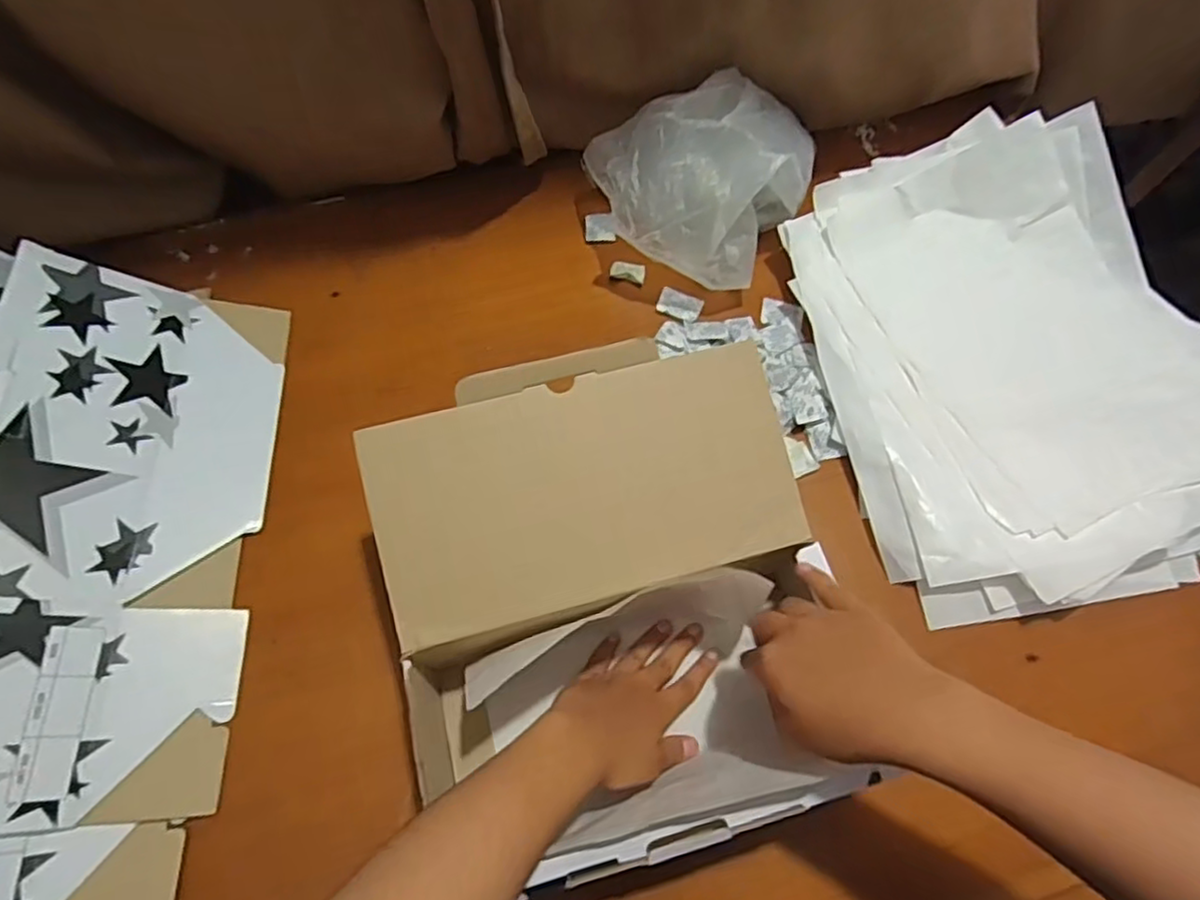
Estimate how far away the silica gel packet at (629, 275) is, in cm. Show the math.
Opposite edges: (609, 268), (645, 276)
True size: about 3.7 cm
Size in pixels = sqrt((645 - 609)^2 + (276 - 268)^2) = 37 px
Focal length: about 670 px
Depth = focal length * true size / size in pixels = 670 * 3.7 / 37 = 67.0 cm
